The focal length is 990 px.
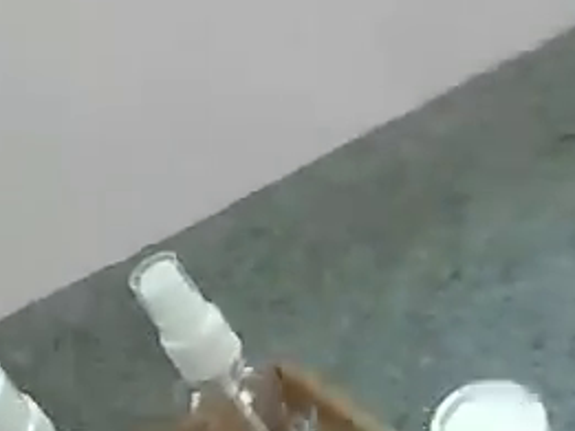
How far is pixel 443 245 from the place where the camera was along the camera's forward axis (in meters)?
0.529

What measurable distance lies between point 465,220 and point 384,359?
0.358ft

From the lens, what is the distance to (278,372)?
41.4 centimetres

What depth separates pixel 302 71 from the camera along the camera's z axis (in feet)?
1.943

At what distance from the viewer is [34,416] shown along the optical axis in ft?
0.979

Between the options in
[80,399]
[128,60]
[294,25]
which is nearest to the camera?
[80,399]

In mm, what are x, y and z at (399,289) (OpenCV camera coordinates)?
(56, 37, 507)

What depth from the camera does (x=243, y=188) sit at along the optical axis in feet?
1.965

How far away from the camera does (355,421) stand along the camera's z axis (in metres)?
0.382

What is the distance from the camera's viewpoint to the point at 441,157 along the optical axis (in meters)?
0.594

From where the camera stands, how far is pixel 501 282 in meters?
0.499

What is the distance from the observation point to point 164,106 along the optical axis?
21.44 inches

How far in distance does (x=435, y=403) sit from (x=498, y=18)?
31.6 centimetres

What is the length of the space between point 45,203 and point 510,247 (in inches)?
9.49

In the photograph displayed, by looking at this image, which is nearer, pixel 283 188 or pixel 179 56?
pixel 179 56

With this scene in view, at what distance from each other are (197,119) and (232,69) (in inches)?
1.32

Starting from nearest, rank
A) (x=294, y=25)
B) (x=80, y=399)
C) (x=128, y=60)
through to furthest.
(x=80, y=399), (x=128, y=60), (x=294, y=25)

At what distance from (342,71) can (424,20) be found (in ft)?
0.206

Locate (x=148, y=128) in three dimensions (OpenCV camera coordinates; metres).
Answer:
(-0.075, -0.047, 0.544)

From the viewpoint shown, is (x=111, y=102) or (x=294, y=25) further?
(x=294, y=25)

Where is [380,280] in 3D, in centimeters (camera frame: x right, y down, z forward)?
(4.7, 3.3, 51.5)

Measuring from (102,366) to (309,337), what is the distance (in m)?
0.106

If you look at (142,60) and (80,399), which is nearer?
(80,399)
